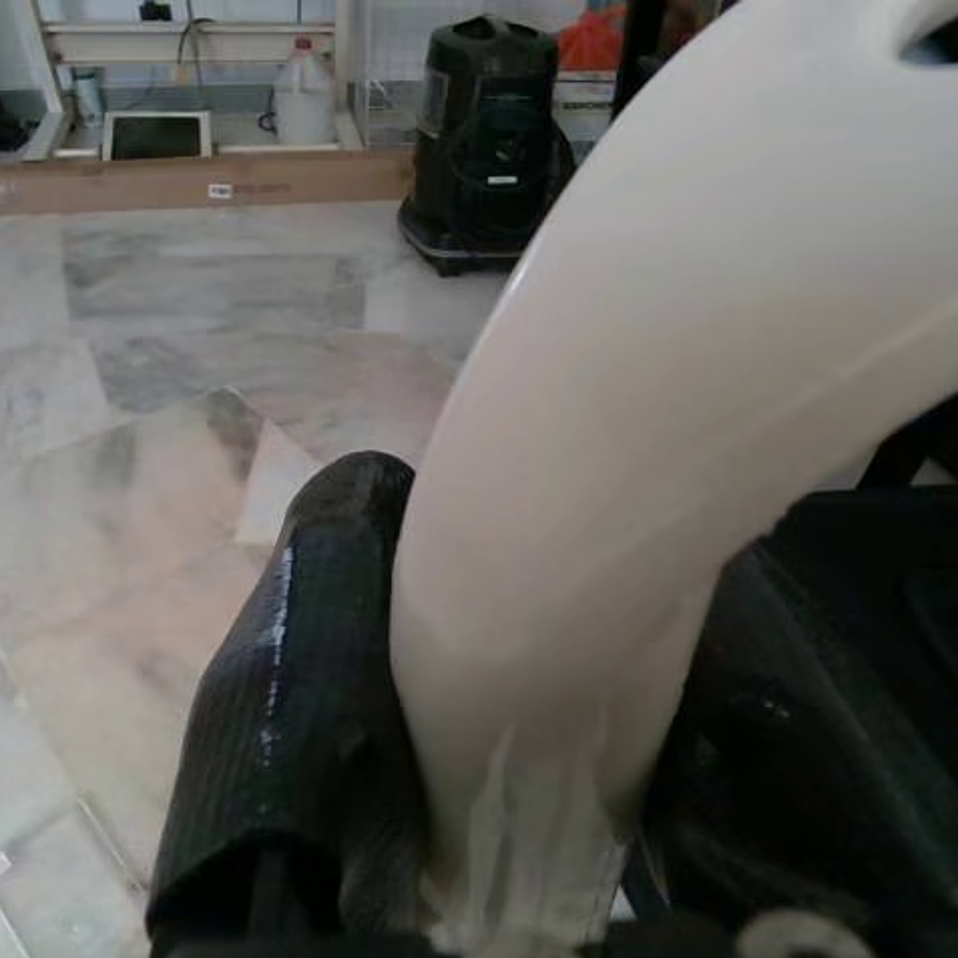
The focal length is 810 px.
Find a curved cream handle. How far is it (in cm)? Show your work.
Pixel: (794, 250)
Endpoints: (424, 769), (953, 66)
Apparent size = √((953 - 424)² + (769 - 66)²) = 880 px
Actual size ≈ 6.7 cm
Distance from the camera = focal length · actual size / apparent size = 810 · 6.7 / 880 = 6.2 cm
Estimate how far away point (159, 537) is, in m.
1.035
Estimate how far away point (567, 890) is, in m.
0.073
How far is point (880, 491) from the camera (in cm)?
82.6
